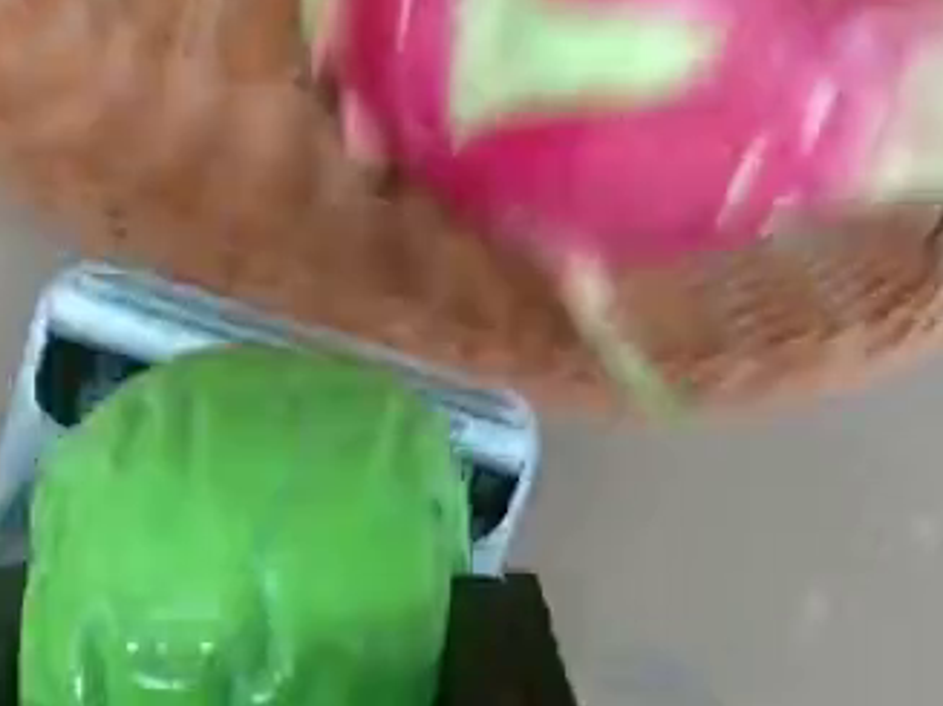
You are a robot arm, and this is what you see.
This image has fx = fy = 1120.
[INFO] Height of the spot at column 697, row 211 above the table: 11.1 centimetres
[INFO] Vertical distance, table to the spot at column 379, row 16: 9.4 centimetres
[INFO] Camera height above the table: 31.9 centimetres
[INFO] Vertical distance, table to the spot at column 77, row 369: 1.8 centimetres
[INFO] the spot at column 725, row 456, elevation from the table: 0.0 centimetres
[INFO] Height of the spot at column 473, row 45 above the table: 11.3 centimetres
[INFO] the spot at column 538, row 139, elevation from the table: 11.4 centimetres
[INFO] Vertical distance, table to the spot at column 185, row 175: 4.2 centimetres
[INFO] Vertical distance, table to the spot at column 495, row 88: 11.7 centimetres
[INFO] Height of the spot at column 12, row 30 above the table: 2.7 centimetres
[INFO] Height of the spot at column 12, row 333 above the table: 0.0 centimetres
